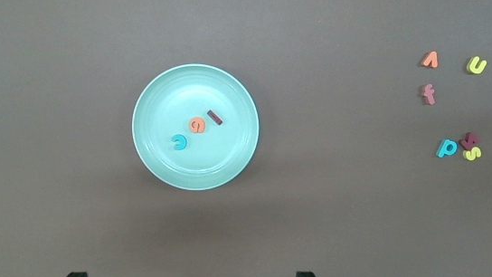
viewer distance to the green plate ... 56 cm.
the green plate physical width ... 20 cm.
